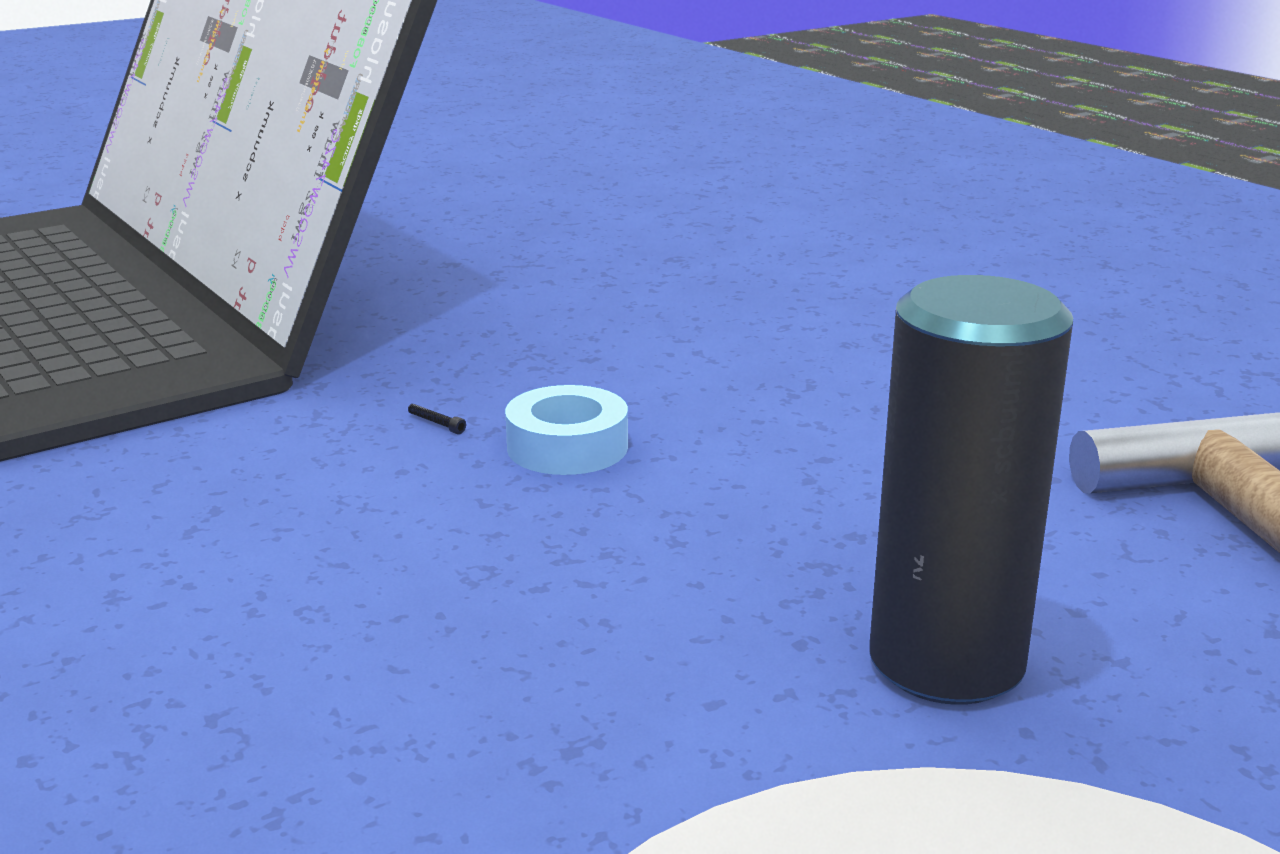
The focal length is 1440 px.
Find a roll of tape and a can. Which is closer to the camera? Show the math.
Roll of tape: pixel (567, 441), depth ≈ 62.2 cm
Can: pixel (966, 484), depth ≈ 43.8 cm
Depths: 43.8 < 62.2
Answer: can
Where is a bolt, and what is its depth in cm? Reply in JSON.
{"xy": [439, 418], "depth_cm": 67.0}
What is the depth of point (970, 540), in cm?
44.6
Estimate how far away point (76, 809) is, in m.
0.430
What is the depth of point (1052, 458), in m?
0.448
